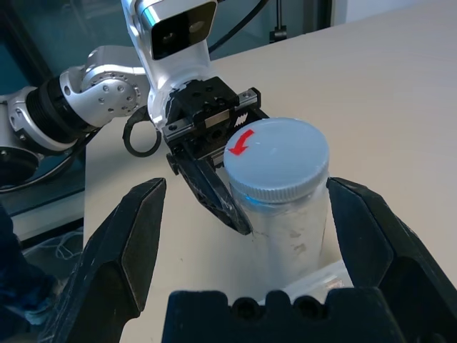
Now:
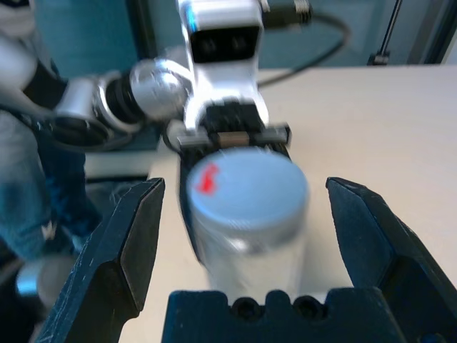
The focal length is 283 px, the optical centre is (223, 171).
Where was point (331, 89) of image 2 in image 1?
[252, 68]
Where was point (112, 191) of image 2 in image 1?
[57, 246]
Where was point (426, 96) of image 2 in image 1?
[334, 52]
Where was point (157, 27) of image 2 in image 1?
[48, 56]
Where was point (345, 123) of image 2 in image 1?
[278, 93]
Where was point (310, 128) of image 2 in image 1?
hidden
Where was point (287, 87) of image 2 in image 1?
hidden
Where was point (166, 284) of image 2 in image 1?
hidden
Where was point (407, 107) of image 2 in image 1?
[324, 65]
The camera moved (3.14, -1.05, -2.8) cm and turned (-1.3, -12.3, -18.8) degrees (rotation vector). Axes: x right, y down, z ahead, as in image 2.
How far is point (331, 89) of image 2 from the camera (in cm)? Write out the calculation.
In image 1: (252, 68)
Lens distortion: small
With the camera's turn undone = (252, 68) rotated by (1.3, 12.3, 18.8) degrees = (351, 81)
Parallax in x = 351 - 331 = 20 px
Pixels from centre = 351 - 223 = 128 px
Depth = (focal length * move right - pixels from centre * move ahead) / parallax = (283 * 3.14 - 128 * (-2.8)) / 20 = (888.62 - (-358.4)) / 20 = 1247.02 / 20 = 62.4 cm
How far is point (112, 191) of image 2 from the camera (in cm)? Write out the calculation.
In image 1: (57, 246)
Lens distortion: small
With the camera's turn undone = (57, 246) rotated by (1.3, 12.3, 18.8) degrees = (118, 190)
Parallax in x = 118 - 112 = 6 px, too small to triangulate
Depth by eye: about 126.2 cm
